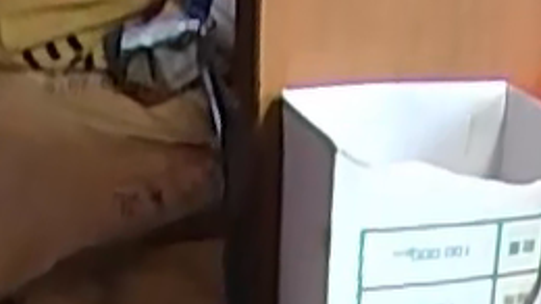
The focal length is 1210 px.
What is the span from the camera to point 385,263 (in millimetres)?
524

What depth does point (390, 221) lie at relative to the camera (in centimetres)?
51.8

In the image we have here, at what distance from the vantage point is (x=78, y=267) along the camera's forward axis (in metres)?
1.016

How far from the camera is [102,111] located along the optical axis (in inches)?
40.83

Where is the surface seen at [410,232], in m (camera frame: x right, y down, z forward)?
(0.061, 0.035, 0.522)

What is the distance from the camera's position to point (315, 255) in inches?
19.80

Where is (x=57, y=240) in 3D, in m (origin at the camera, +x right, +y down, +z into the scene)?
(-0.172, 0.072, 1.003)

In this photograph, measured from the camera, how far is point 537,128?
0.615m

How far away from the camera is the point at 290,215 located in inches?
20.88

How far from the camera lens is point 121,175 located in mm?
1022

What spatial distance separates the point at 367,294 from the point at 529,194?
8.7 centimetres

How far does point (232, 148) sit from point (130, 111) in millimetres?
519

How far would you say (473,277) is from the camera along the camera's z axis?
0.543 meters

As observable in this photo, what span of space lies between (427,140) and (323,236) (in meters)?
0.138

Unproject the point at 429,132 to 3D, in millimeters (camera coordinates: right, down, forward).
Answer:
(81, -10, 611)

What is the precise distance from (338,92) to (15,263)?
51.8cm

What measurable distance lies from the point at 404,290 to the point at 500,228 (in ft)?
0.170

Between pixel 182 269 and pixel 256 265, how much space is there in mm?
492
